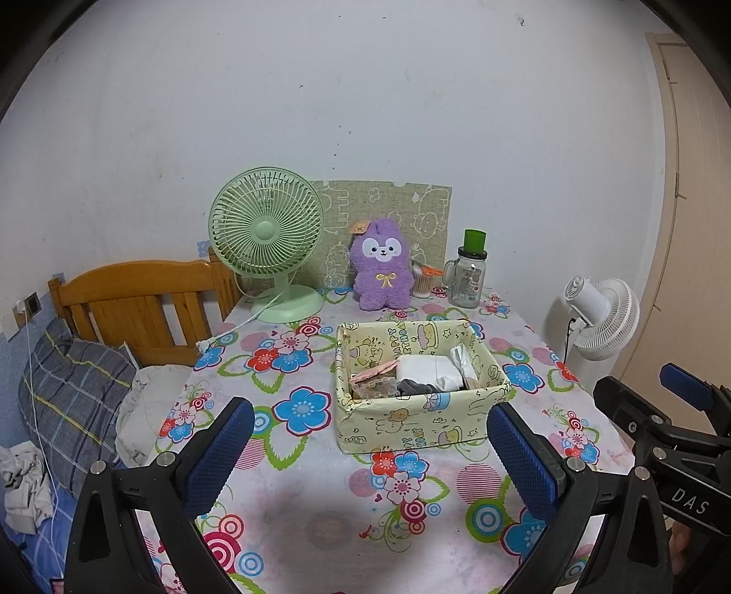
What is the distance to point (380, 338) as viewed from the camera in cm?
40.0

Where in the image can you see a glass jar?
[468,277]

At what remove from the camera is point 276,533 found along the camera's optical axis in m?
0.214

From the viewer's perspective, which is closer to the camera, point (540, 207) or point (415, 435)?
point (415, 435)

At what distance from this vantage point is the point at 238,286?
0.701 m

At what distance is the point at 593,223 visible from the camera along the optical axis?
2.310 ft

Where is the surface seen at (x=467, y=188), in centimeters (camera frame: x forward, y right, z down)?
(64.9, 25.8, -34.3)

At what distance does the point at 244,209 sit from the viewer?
16.76 inches

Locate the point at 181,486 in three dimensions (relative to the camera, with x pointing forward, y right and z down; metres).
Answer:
(0.055, -0.053, 0.047)

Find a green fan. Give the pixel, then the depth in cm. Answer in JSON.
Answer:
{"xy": [267, 238], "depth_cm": 45.2}

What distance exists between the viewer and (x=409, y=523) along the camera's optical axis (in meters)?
0.233

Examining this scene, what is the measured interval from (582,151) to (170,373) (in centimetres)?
131.8

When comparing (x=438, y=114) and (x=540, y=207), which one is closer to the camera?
(x=438, y=114)

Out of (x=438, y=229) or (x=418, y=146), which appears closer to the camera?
(x=418, y=146)

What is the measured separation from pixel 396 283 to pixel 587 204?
2.436 feet

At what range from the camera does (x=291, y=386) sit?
0.415 meters

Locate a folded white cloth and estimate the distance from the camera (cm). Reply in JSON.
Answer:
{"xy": [430, 371], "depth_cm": 36.2}

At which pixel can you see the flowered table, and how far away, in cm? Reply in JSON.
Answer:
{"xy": [320, 517], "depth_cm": 23.7}

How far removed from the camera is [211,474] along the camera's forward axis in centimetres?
7.0

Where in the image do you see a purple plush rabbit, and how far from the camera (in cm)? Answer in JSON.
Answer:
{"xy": [382, 270], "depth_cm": 61.5}

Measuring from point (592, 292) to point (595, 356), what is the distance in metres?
0.198

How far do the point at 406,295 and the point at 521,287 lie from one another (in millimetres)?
433
